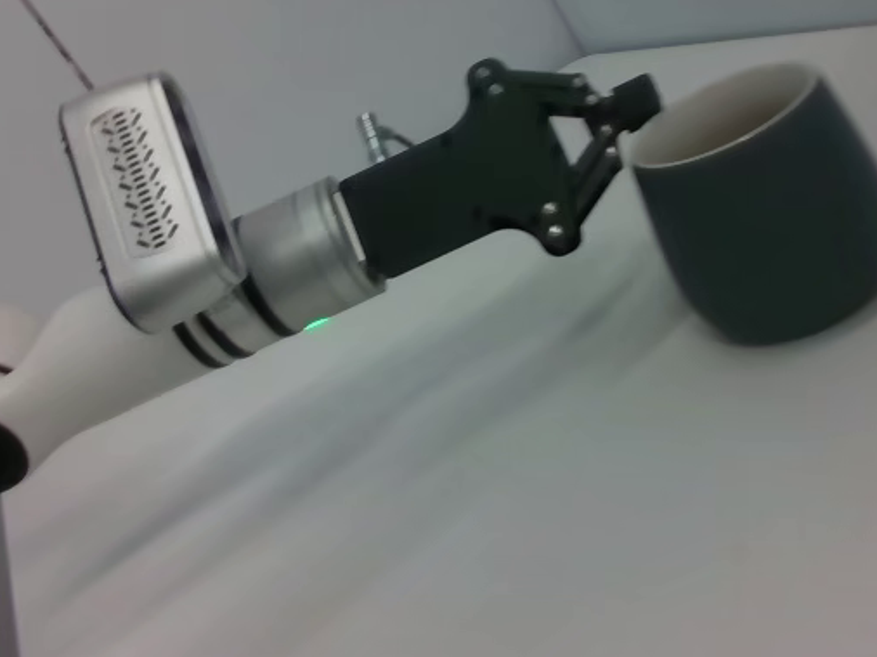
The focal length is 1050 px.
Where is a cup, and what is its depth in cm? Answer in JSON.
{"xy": [772, 207], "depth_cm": 38.2}
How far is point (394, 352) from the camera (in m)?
0.598
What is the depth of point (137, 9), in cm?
78.2
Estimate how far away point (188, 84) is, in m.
0.807
